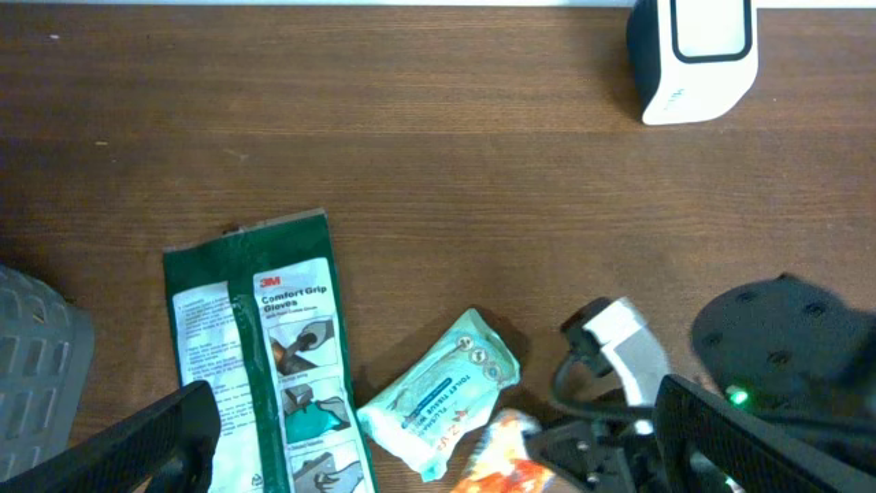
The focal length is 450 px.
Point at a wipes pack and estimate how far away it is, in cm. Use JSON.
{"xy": [435, 403], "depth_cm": 31.9}
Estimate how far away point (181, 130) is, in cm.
40.1
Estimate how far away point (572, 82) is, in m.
0.440
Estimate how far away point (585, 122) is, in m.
0.429
